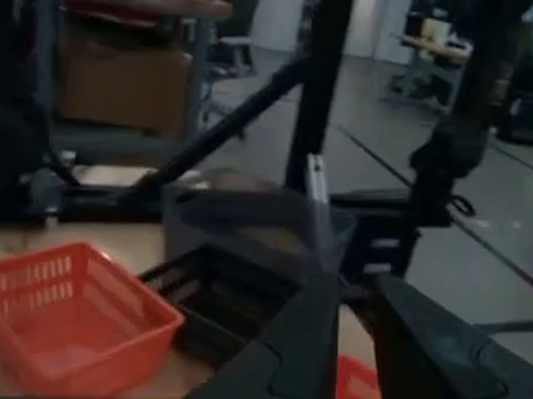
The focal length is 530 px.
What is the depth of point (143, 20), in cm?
242.0
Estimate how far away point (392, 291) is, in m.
0.095
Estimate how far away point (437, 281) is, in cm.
264.4
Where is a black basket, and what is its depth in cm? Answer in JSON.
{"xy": [225, 293], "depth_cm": 57.0}
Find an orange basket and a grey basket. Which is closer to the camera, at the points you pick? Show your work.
Orange basket: pixel (76, 325), depth ≈ 48.1 cm
Grey basket: pixel (230, 212), depth ≈ 71.9 cm
Comparison: 48.1 < 71.9
Closer: orange basket
